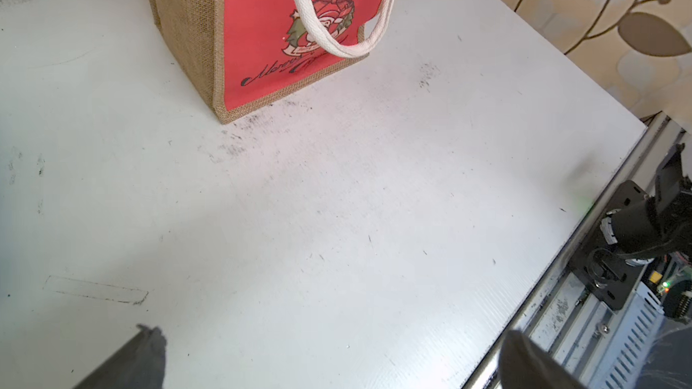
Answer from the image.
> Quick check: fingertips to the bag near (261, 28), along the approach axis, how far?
29.7 centimeters.
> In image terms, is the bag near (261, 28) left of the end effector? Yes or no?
Yes.
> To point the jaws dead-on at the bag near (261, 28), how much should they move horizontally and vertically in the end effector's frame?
Left by 7.2 centimeters, up by 4.2 centimeters.
